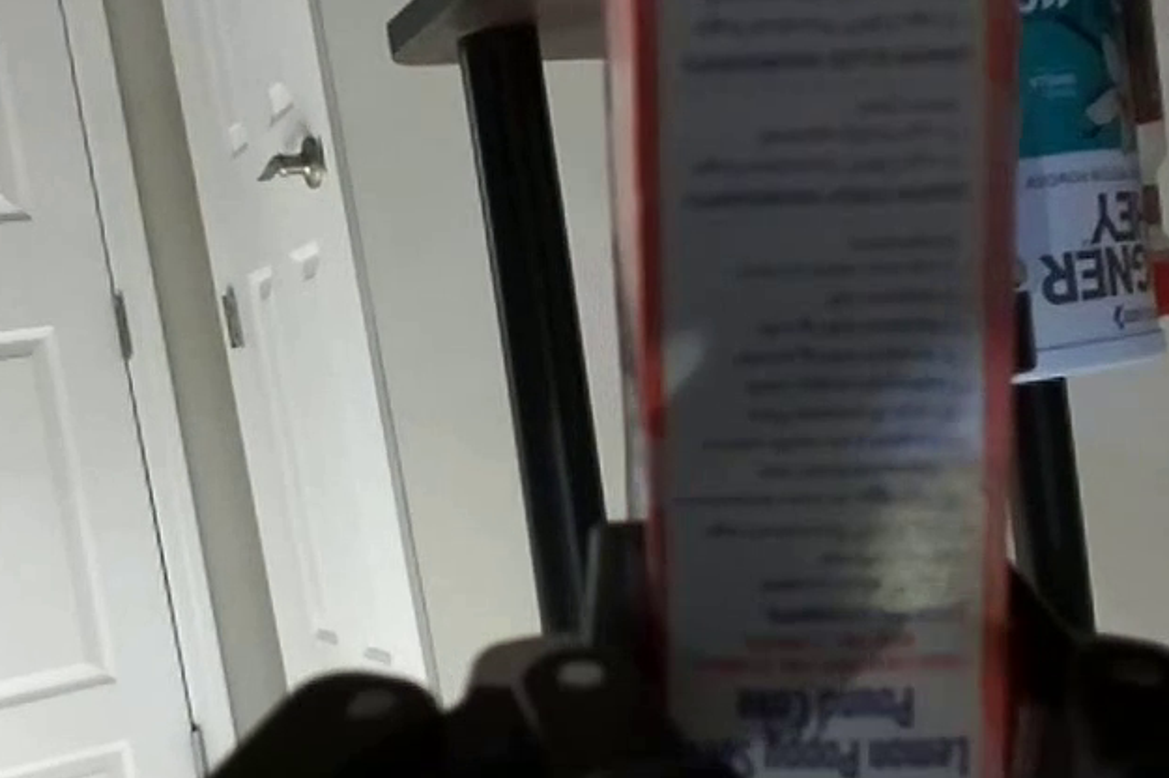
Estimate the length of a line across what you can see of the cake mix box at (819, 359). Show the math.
True span ≈ 3.8 cm
Edges: (627, 359), (1012, 359)
Span in the image = 1012 − 627 = 385 px
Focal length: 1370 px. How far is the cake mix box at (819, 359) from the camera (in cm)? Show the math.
Distance from the camera = focal length × true span ÷ span in the image = 1370 × 3.8 ÷ 385 = 13.5 cm
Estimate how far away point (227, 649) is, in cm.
239.4
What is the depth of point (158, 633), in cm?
234.9
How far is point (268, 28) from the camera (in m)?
1.85
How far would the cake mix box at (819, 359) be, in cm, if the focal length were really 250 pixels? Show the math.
Distance from the camera = focal length × true span ÷ span in the image = 250 × 3.8 ÷ 385 = 2.5 cm
